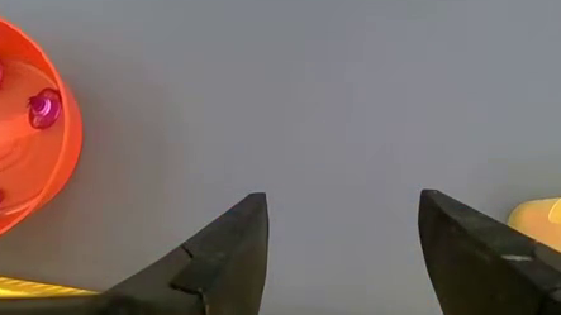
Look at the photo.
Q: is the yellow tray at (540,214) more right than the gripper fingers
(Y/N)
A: Y
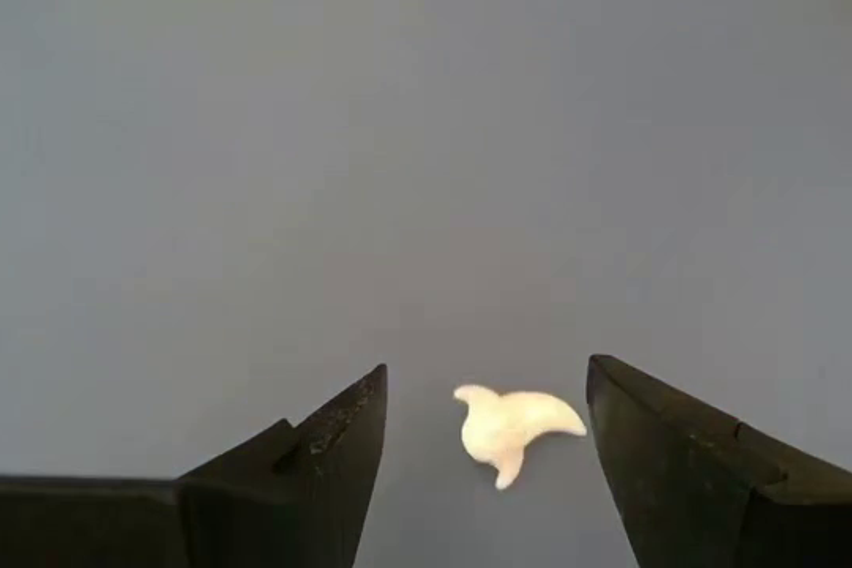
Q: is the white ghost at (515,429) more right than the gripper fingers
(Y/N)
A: Y
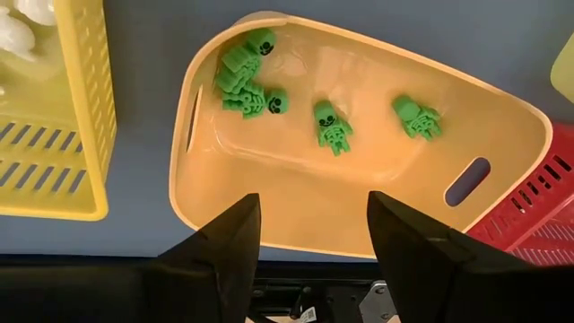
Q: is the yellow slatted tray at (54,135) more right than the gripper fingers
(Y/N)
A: N
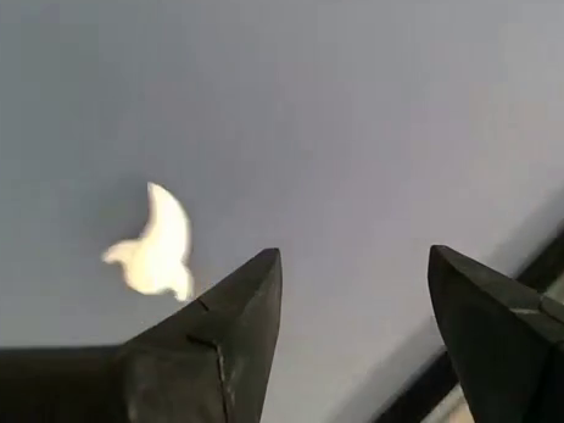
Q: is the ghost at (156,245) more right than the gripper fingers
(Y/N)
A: N
